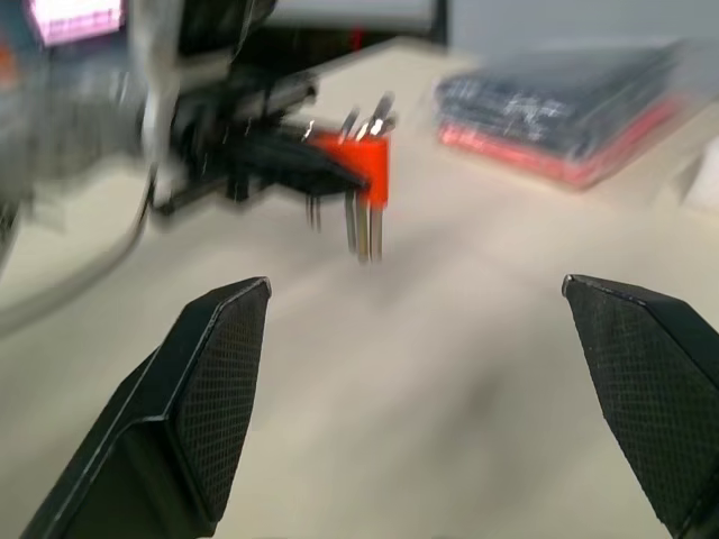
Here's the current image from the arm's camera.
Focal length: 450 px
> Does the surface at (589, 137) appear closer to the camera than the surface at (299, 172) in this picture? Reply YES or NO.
NO
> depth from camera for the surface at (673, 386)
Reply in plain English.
That's 2.6 inches.
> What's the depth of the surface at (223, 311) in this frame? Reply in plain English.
Close to 3.0 inches.
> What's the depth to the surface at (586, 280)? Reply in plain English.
It's 3.8 inches away.
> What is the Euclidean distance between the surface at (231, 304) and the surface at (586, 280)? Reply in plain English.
roughly 2.9 inches
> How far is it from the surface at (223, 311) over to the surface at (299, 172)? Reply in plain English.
The distance is about 5.3 inches.
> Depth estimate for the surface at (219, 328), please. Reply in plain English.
About 2.9 inches.
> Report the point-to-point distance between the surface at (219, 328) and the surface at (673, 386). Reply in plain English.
Somewhere around 2.8 inches.
